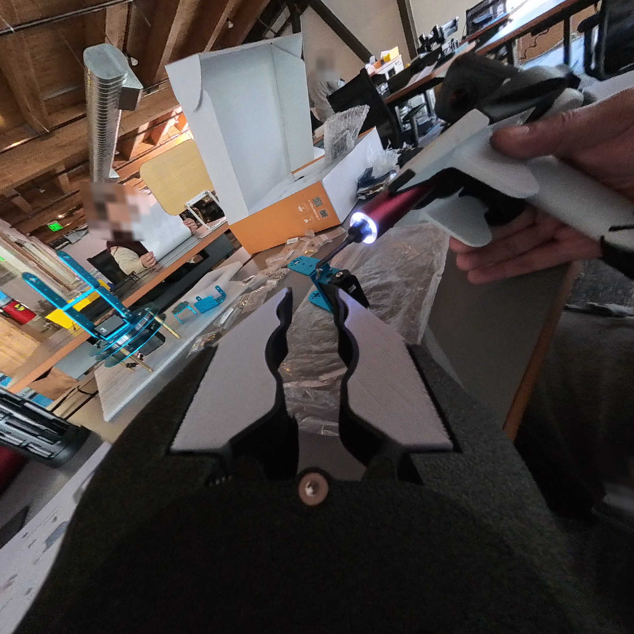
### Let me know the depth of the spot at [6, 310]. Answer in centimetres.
Approximately 189.5 centimetres.

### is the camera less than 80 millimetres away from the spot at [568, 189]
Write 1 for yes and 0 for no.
0

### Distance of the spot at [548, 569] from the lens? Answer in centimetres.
It's roughly 4.5 centimetres from the lens.

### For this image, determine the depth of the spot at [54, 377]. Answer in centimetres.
It's roughly 200.3 centimetres from the lens.

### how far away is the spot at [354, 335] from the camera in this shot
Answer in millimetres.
Around 99 millimetres.

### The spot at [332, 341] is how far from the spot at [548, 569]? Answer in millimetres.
I get 225 millimetres.

